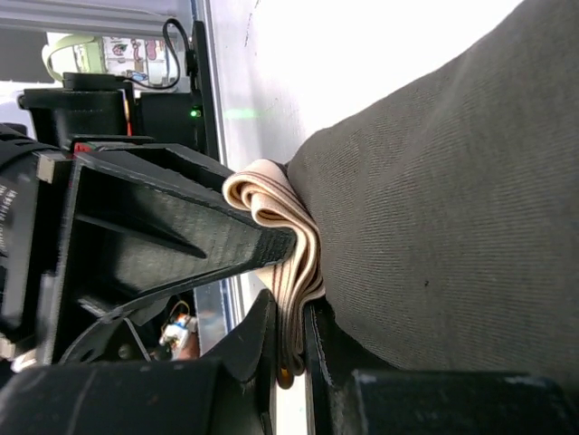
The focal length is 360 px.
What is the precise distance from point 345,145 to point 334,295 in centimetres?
4.8

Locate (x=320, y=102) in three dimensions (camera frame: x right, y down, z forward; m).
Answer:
(0.009, -0.047, 0.139)

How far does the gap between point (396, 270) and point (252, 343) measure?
40 mm

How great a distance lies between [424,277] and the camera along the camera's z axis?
85mm

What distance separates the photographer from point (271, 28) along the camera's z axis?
18.4cm

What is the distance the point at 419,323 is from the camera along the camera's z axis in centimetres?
8.7

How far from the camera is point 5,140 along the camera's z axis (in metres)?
0.16

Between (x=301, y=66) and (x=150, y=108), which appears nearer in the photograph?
(x=301, y=66)

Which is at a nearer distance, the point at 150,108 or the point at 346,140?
the point at 346,140

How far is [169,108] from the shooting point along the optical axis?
0.34m

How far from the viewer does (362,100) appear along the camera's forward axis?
4.36 inches

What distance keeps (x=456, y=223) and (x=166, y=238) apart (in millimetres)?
94

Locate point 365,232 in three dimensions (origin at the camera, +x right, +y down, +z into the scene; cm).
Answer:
(1.9, 0.3, 10.1)

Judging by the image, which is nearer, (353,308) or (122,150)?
(353,308)

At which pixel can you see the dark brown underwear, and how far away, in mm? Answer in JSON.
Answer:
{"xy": [434, 208], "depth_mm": 79}

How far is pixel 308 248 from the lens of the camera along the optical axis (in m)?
0.13

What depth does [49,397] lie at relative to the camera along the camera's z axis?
0.03 metres

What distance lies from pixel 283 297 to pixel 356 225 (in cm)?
3.8
